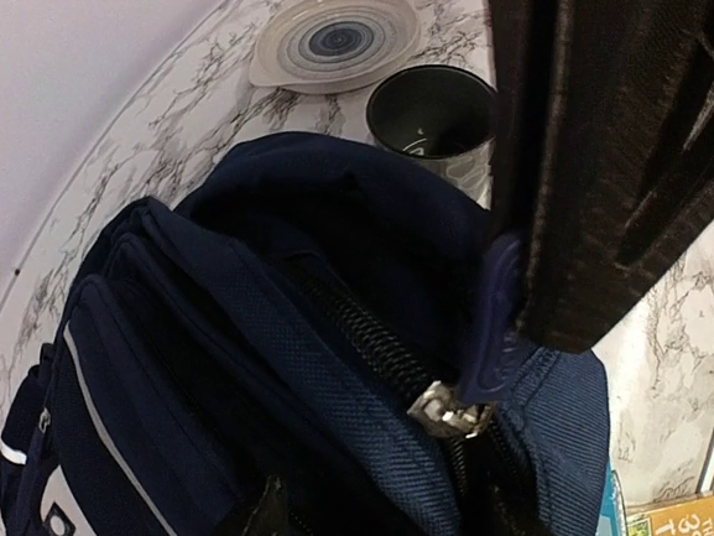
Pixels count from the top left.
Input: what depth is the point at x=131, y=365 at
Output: approximately 0.134 metres
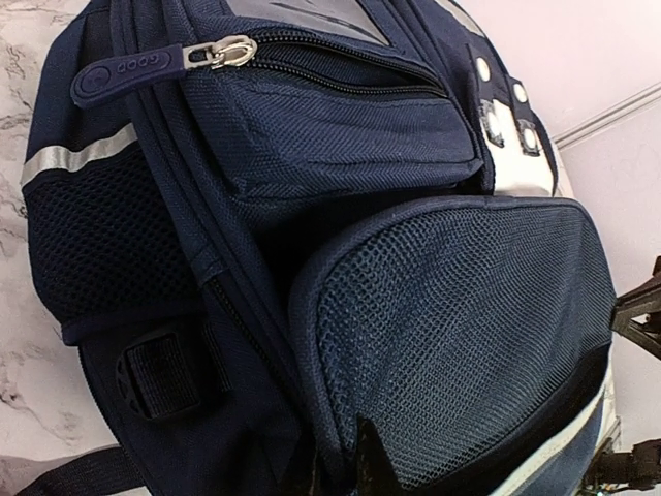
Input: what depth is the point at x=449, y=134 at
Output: approximately 0.141 metres
